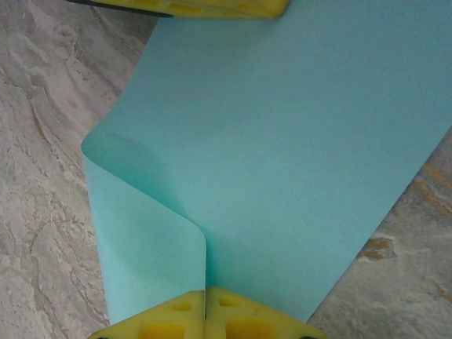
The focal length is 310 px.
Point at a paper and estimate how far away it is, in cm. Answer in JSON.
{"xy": [266, 139], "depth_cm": 9.1}
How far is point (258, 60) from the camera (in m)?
0.093
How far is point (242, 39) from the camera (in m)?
0.096
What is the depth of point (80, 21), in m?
0.134
